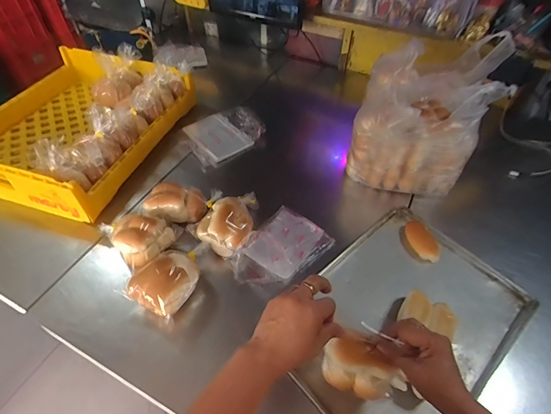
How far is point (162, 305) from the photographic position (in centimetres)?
57.5

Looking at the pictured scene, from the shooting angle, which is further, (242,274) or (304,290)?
(242,274)

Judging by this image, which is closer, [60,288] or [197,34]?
[60,288]

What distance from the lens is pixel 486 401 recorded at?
22.30 inches

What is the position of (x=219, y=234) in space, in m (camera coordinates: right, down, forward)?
(-0.116, 0.057, 0.671)

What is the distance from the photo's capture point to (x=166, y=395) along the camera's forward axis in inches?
23.36

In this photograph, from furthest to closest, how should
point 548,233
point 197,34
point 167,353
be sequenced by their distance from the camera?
point 197,34 → point 548,233 → point 167,353

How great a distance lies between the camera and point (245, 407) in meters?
0.327

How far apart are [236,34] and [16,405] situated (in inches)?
63.14

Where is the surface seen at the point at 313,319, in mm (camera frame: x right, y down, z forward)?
(45, 135, 385)

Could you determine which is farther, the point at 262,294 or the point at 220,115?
the point at 220,115

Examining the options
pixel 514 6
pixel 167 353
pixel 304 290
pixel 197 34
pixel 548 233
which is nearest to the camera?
pixel 304 290

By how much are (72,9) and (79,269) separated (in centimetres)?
151.5

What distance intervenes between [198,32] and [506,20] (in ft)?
3.889

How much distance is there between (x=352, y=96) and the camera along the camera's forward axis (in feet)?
4.335

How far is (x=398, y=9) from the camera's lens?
107.5 centimetres

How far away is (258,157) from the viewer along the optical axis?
0.966m

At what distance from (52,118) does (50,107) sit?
0.064 metres

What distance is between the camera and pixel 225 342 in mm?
641

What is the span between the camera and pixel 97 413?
1.128 m

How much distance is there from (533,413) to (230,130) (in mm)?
925

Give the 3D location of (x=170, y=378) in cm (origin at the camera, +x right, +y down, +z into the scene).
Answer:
(-19.6, 32.1, 60.5)

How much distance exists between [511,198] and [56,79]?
57.16 inches
